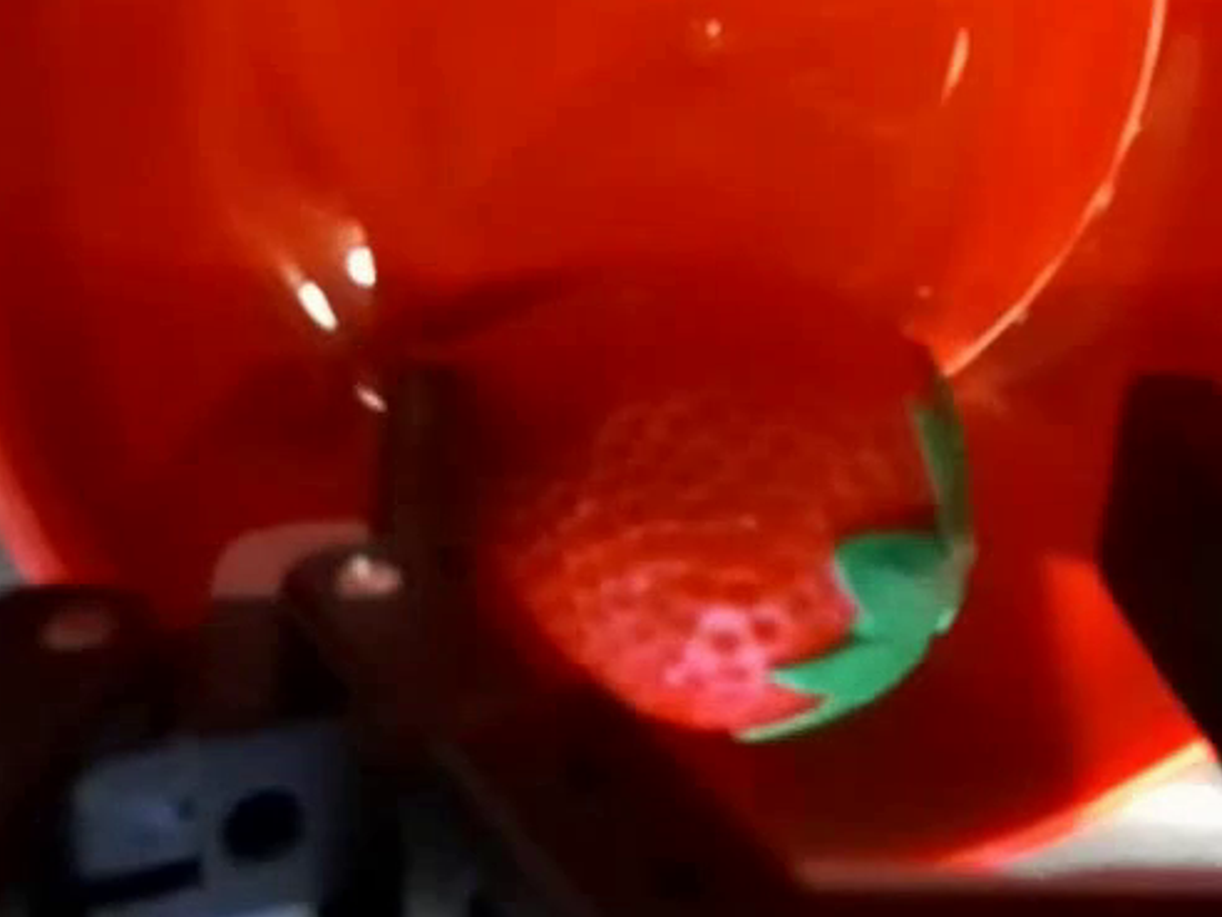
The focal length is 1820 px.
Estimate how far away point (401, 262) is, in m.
0.18
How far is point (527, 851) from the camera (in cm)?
8.8
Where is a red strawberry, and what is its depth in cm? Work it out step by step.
Position in the image: (714, 513)
Opposite edges: (695, 274), (732, 732)
Apparent size = √((732 - 695)² + (732 - 274)²) = 459 px
True size ≈ 4.1 cm
Distance = focal length × true size / apparent size = 1820 × 4.1 / 459 = 16.3 cm
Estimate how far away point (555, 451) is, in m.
0.15
